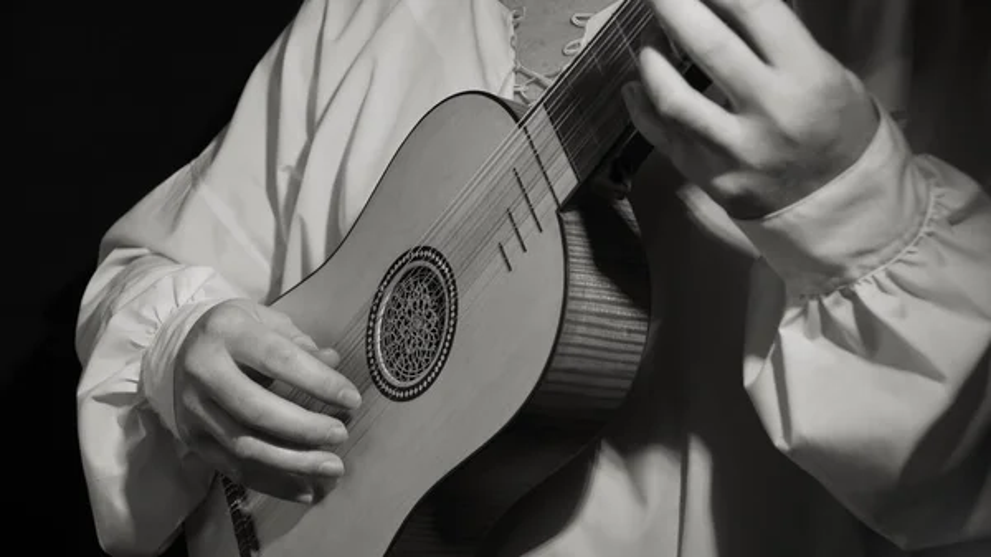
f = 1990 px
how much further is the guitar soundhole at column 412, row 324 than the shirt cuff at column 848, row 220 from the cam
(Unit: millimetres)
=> 191 mm
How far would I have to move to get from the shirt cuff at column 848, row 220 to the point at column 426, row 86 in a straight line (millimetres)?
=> 426 mm
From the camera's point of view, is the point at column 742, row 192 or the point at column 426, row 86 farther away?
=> the point at column 426, row 86
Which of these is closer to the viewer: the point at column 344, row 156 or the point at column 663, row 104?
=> the point at column 663, row 104
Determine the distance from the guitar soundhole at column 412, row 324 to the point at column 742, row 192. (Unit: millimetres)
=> 260 mm
